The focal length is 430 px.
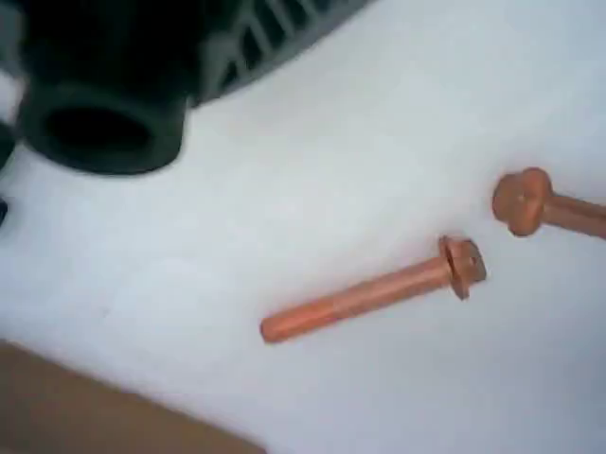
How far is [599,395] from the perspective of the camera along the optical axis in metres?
0.204

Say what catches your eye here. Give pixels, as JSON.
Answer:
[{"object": "black tubular sleeve", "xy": [100, 127]}, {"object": "loose copper bolt", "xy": [368, 295]}]
